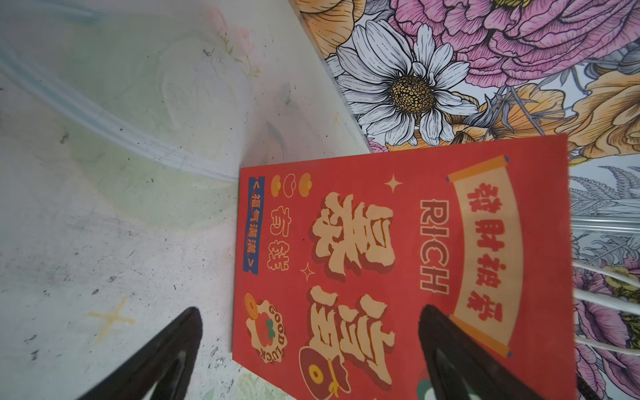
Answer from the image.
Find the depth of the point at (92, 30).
6.7 inches

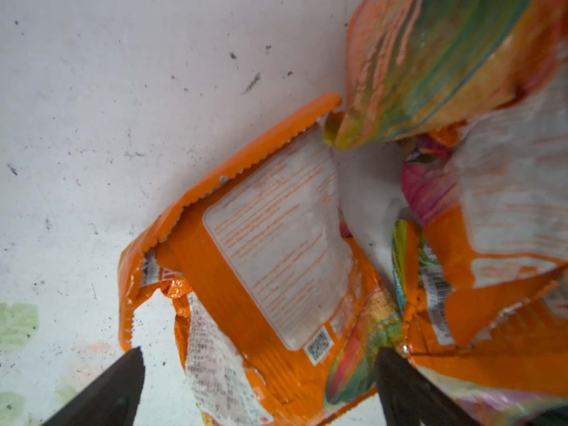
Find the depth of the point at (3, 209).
4.6 inches

